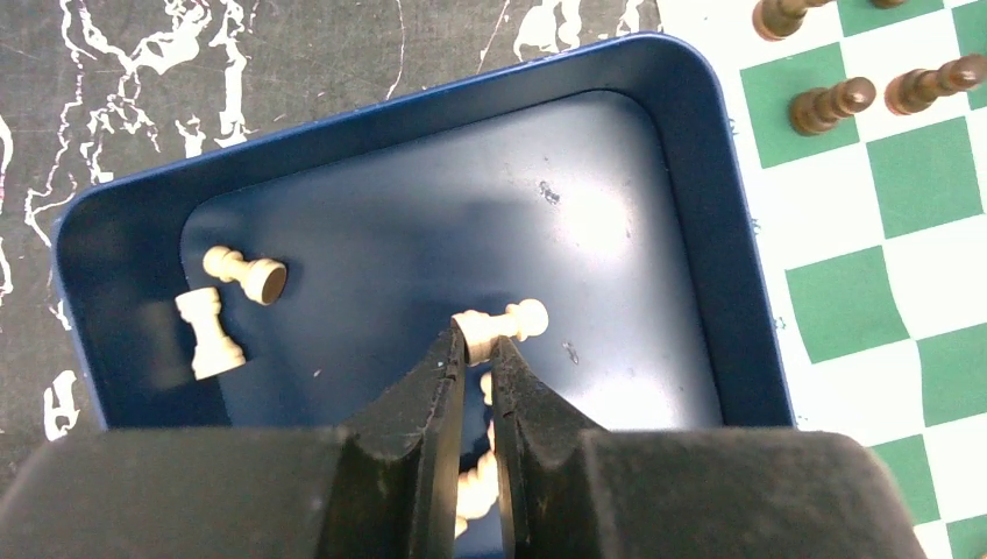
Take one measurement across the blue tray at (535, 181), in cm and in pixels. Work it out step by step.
True span ≈ 18.2 cm
Edges: (85, 369), (749, 221)
Span in the image = √((749 - 85)² + (369 - 221)²) = 680 px
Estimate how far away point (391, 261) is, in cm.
18.7
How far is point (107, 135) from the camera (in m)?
0.19
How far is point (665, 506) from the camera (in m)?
0.03
